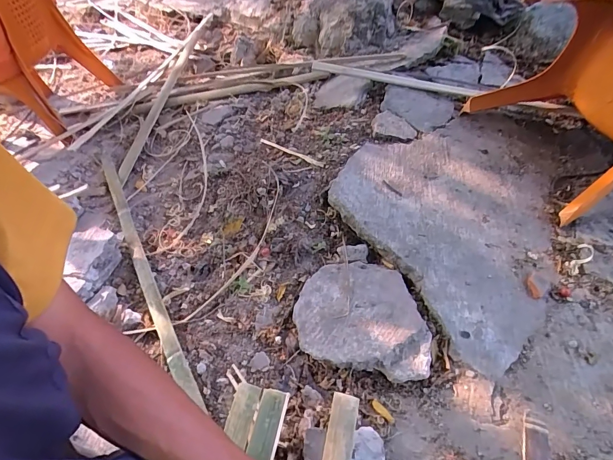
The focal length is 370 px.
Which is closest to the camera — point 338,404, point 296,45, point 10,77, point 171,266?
point 338,404

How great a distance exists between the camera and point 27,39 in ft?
3.60

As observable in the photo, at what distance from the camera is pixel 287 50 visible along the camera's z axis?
4.283 ft

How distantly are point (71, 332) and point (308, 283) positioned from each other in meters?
0.39

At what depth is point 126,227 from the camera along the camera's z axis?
83.3 centimetres

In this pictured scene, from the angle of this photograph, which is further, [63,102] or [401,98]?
[63,102]

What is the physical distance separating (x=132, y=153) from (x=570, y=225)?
1103 millimetres

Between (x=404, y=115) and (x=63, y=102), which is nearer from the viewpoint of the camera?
(x=404, y=115)

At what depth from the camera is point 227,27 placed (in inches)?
68.04

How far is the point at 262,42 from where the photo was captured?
1.41 m

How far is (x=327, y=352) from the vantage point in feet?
1.84

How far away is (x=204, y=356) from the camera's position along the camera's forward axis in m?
0.60

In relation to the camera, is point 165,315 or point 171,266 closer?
point 165,315

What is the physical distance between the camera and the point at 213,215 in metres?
0.84

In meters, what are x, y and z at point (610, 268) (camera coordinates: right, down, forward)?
(0.553, 0.069, 0.679)

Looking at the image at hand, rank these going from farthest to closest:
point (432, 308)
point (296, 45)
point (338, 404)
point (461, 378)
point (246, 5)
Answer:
point (246, 5) → point (296, 45) → point (432, 308) → point (461, 378) → point (338, 404)

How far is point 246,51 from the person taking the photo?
1.31 m

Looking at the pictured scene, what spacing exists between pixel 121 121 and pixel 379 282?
3.409 feet

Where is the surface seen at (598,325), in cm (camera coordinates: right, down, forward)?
(48.2, 15.7, 61.7)

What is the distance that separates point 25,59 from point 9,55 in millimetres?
75

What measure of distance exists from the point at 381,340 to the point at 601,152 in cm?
75.9

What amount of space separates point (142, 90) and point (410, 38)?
0.91m

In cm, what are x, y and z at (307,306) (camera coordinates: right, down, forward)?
(0.2, 12.7, 62.2)
